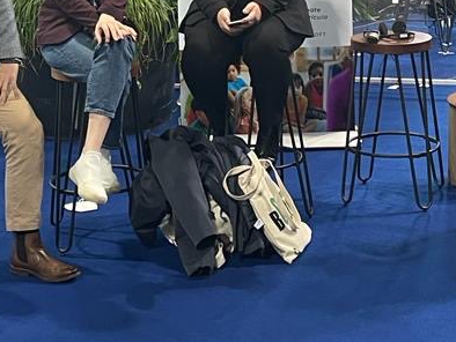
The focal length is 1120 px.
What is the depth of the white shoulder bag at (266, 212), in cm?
375.2
